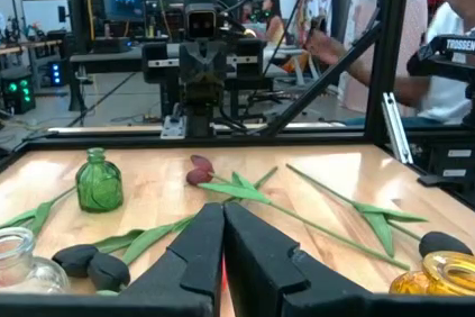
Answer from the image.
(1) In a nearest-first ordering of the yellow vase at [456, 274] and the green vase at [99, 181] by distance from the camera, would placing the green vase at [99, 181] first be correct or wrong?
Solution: wrong
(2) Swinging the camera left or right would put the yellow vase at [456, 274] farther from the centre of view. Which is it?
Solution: left
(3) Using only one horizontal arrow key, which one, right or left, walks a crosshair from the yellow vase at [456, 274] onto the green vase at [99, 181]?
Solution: left
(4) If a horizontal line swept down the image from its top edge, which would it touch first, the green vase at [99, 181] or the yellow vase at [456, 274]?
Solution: the green vase
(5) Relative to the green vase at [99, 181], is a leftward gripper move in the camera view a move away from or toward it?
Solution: toward
